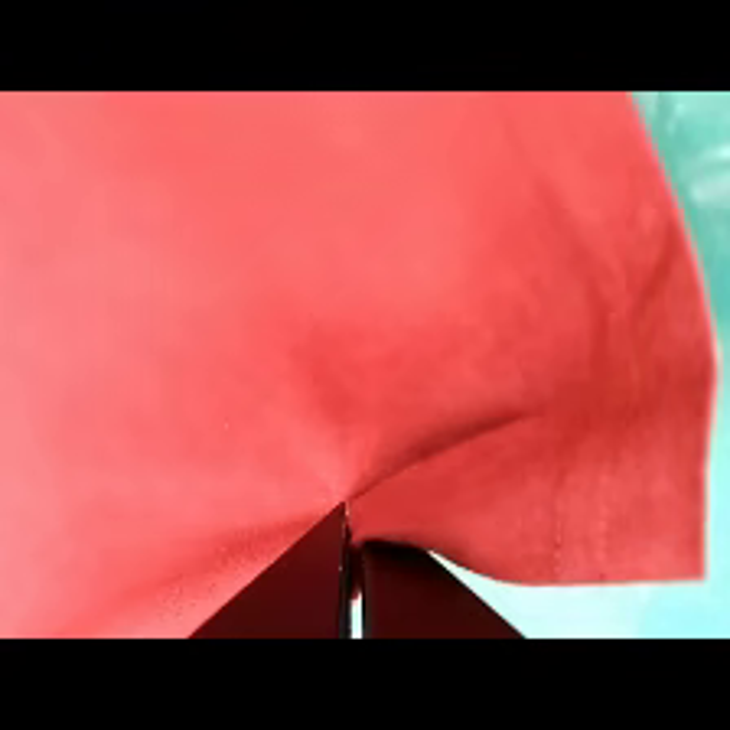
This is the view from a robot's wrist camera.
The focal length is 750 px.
What distance is pixel column 425, row 581 from the camera at?
(A) 0.075 m
(B) 0.123 m

B

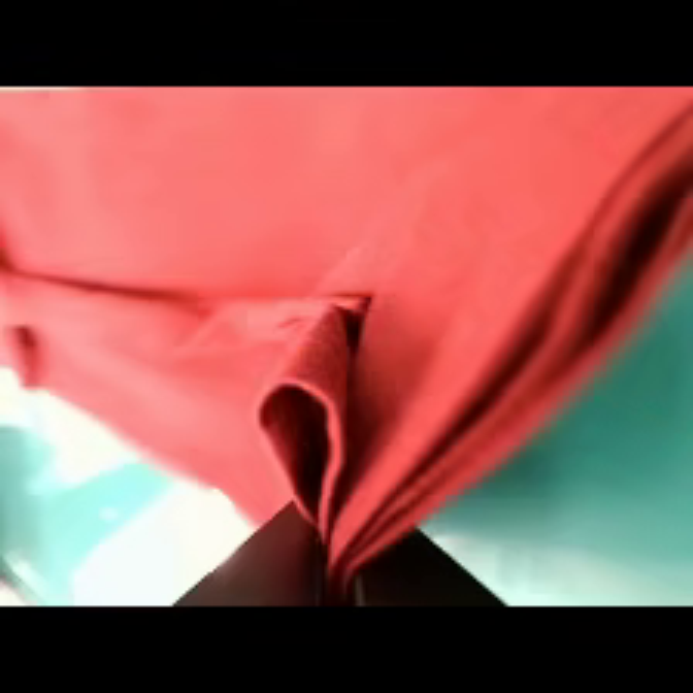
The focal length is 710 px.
What distance is pixel column 211, row 583 from the camera at?
(A) 0.114 m
(B) 0.054 m

A

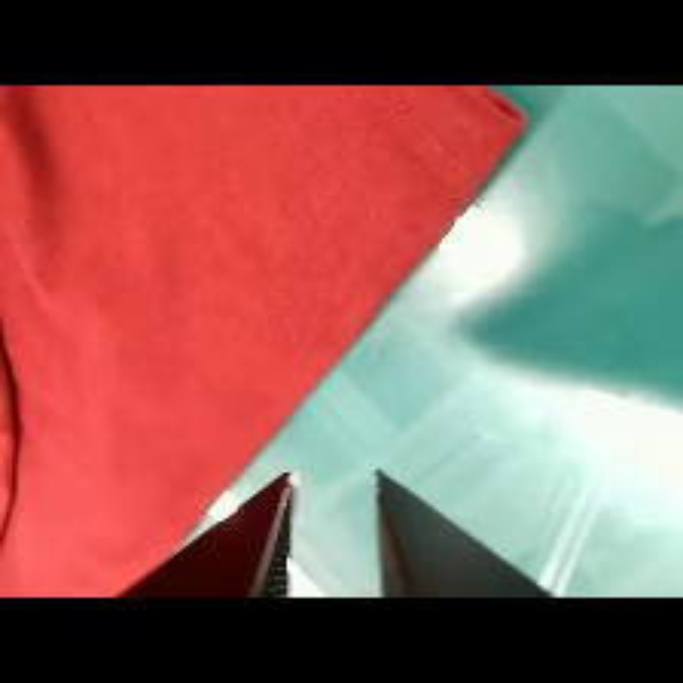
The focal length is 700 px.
What distance is pixel column 474, row 282 from the camera at?
(A) 0.107 m
(B) 0.062 m
(C) 0.036 m
(D) 0.182 m

D

